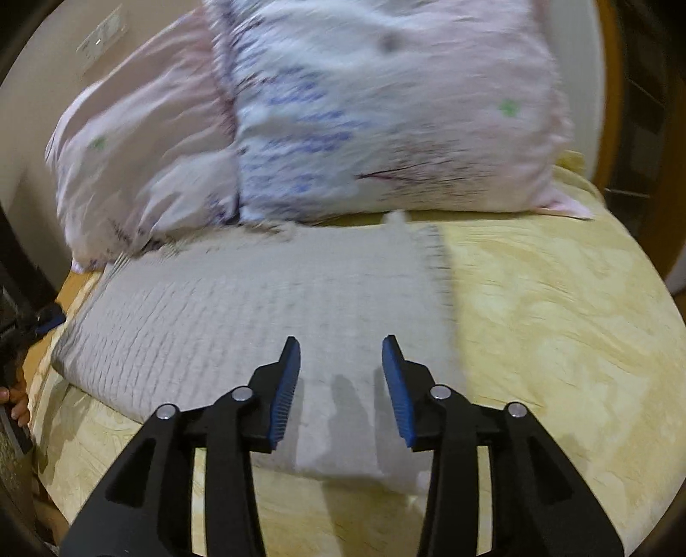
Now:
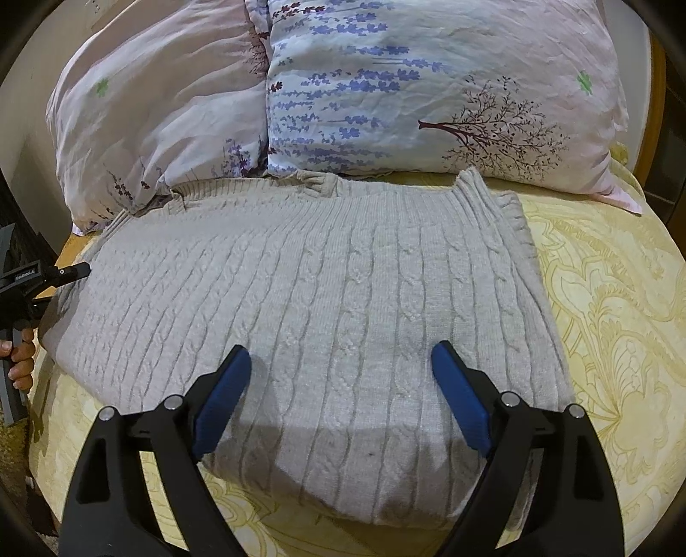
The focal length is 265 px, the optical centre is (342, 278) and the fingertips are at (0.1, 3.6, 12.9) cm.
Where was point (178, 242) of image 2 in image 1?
[173, 282]
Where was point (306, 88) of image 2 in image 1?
[267, 152]
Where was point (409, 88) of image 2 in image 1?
[345, 147]
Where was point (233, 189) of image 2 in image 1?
[214, 236]
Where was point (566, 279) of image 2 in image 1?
[485, 292]
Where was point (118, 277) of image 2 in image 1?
[125, 310]
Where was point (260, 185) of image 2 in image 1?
[236, 233]
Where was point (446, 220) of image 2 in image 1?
[376, 255]
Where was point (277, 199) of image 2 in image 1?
[249, 244]
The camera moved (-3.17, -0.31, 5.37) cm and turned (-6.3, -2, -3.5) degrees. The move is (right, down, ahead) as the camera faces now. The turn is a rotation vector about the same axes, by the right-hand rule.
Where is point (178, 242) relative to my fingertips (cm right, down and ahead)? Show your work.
In image 1: (173, 282)
Lens distortion: too large to triangulate
Estimated depth ≈ 19.0 cm
Right of the camera ≈ -13.9 cm
Down from the camera ≈ -3.1 cm
From the fingertips = (right, down, depth) - fingertips = (-13.9, -3.1, 19.0) - (0.1, 3.6, 12.9) = (-14.0, -6.7, 6.1) cm
If I closed now, would that point be between the fingertips? no
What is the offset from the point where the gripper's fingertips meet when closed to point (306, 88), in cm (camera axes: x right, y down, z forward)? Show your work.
In image 1: (267, 152)
Lens distortion: too large to triangulate
Estimated depth ≈ 17.6 cm
Right of the camera ≈ -3.0 cm
Down from the camera ≈ -15.8 cm
From the fingertips = (right, down, depth) - fingertips = (-3.0, -15.8, 17.6) - (0.1, 3.6, 12.9) = (-3.1, -19.4, 4.7) cm
If I closed now, would that point be between the fingertips? no
